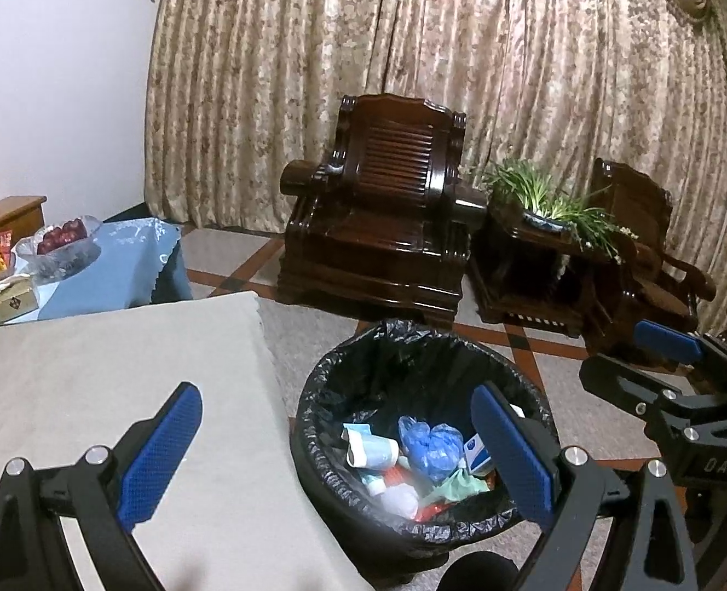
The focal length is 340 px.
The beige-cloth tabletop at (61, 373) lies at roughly thirty-five centimetres from the camera.
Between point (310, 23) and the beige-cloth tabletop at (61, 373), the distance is two hundred twenty-one centimetres.
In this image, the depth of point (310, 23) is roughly one hundred fifty-eight centimetres.
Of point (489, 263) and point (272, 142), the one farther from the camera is point (272, 142).
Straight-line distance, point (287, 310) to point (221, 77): one hundred sixty-six centimetres.
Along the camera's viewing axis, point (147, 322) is fifty centimetres out.
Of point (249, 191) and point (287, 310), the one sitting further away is point (249, 191).
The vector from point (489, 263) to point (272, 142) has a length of one hundred fifty-two centimetres.
